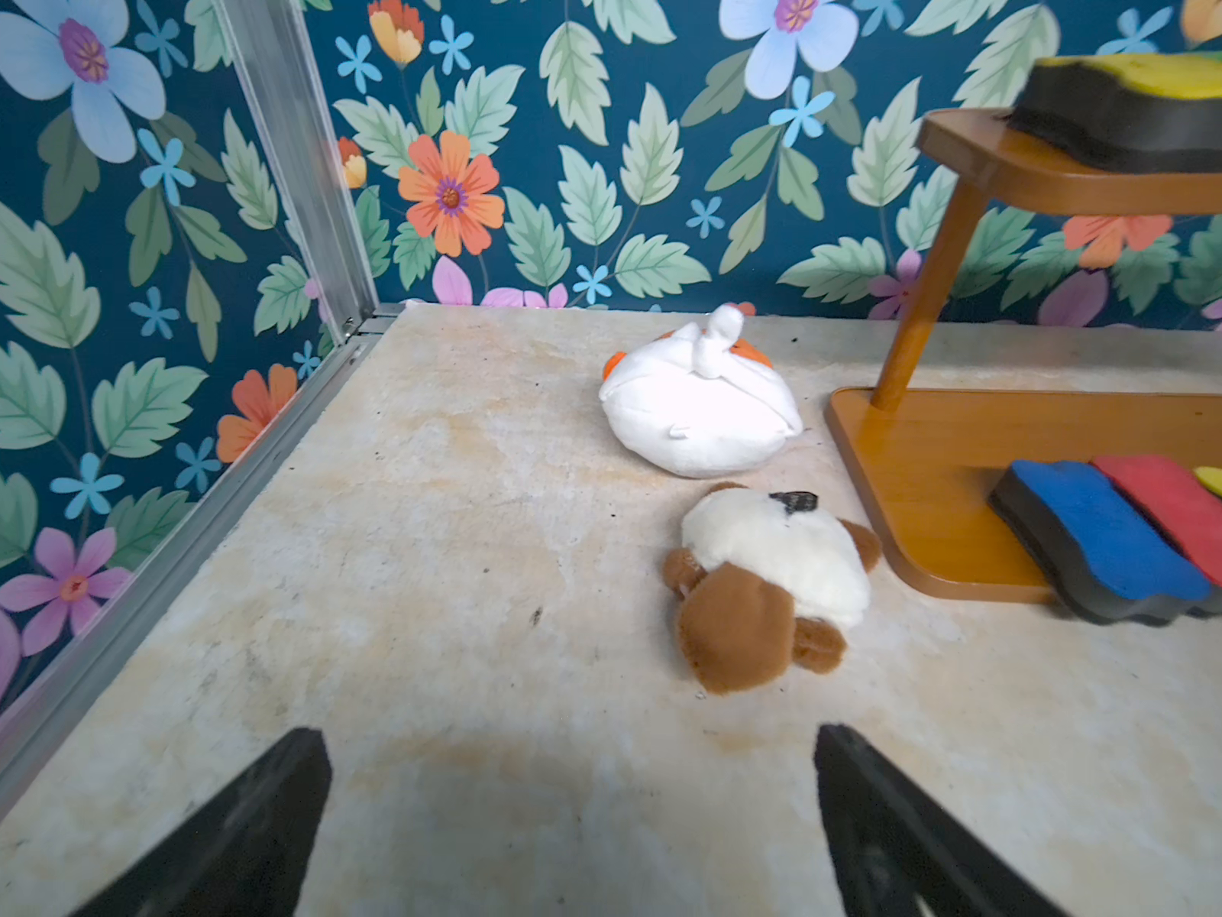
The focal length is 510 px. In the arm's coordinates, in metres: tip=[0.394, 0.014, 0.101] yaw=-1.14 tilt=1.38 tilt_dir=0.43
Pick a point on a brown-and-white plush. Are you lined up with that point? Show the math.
Brown-and-white plush: pixel (767, 568)
Where the gripper would land if it went straight down: (586, 907)
Offset right in the picture ≈ 0.073 m
Offset up in the picture ≈ 0.090 m
Picture right, in the arm's axes = (cos(yaw), sin(yaw)) = (cos(-1.14), sin(-1.14)) = (0.418, -0.909)
Picture up, in the arm's axes = (-sin(yaw), cos(yaw)) = (0.909, 0.418)
Move = offset right × picture right + offset up × picture up = 0.073 × (0.418, -0.909) + 0.090 × (0.909, 0.418) = (0.112, -0.029) m
Goal = tip + move = (0.394, 0.014) + (0.112, -0.029) = (0.506, -0.015) m
Length of the move = √(0.112² + (-0.029)²) = 0.116 m
Lined up (within 0.02 m)? 0.116 ≥ 0.02, so no
